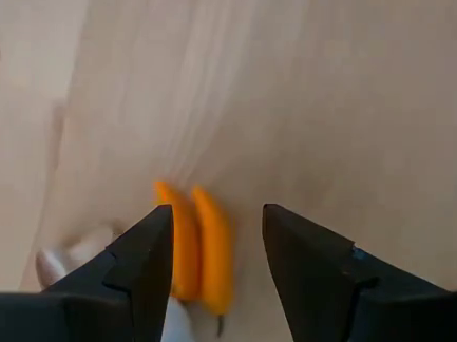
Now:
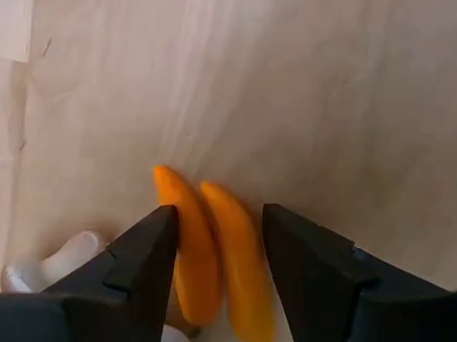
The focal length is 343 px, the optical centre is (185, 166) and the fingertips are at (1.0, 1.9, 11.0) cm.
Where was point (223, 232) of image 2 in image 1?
[205, 224]
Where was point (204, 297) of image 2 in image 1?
[189, 276]
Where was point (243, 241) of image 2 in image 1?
[219, 230]
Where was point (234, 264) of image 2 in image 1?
[211, 250]
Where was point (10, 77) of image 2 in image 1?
[52, 114]
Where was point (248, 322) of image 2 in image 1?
[214, 291]
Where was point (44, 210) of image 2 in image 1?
[68, 211]
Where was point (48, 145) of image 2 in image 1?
[75, 163]
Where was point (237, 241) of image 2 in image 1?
[215, 230]
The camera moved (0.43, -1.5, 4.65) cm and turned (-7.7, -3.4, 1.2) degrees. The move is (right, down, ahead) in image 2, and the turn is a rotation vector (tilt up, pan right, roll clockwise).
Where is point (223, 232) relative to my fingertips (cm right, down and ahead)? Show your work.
Same point in image 1: (205, 224)
Lens distortion: small
Corrected for the turn = (205, 224) rotated by (7.7, 3.4, -1.2) degrees = (226, 177)
Parallax in y = 177 - 232 = -55 px
Pixels from centre = 177 - 166 = 11 px
Depth = (focal length * move down - pixels from centre * move ahead) / parallax = (343 * (-1.5) - 11 * 4.65) / (-55) = (-514.5 - 51.15) / (-55) = -565.65 / (-55) = 10.3 cm
Right of the camera = (x - centre x) * depth / focal length = (223 - 185) * 10.3 / 343 = 1.1 cm
Down from the camera = (y - centre y) * depth / focal length = (232 - 166) * 10.3 / 343 = 2.0 cm
Offset = (right, down, depth) - fingertips = (1.1, 2.0, 10.3) - (1.0, 1.9, 11.0) = (0.1, 0.1, -0.7) cm
Is that point where the fingertips would close? yes
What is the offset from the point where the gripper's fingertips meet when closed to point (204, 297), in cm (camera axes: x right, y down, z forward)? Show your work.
Same point in image 1: (189, 276)
Lens distortion: small
Corrected for the turn = (189, 276) rotated by (7.7, 3.4, -1.2) degrees = (211, 227)
Parallax in y = 227 - 297 = -70 px
Pixels from centre = 227 - 166 = 61 px
Depth = (focal length * move down - pixels from centre * move ahead) / parallax = (343 * (-1.5) - 61 * 4.65) / (-70) = (-514.5 - 283.65) / (-70) = -798.15 / (-70) = 11.4 cm
Right of the camera = (x - centre x) * depth / focal length = (204 - 185) * 11.4 / 343 = 0.6 cm
Down from the camera = (y - centre y) * depth / focal length = (297 - 166) * 11.4 / 343 = 4.4 cm
Offset = (right, down, depth) - fingertips = (0.6, 4.4, 11.4) - (1.0, 1.9, 11.0) = (-0.4, 2.5, 0.4) cm
Is that point where the fingertips would close? no
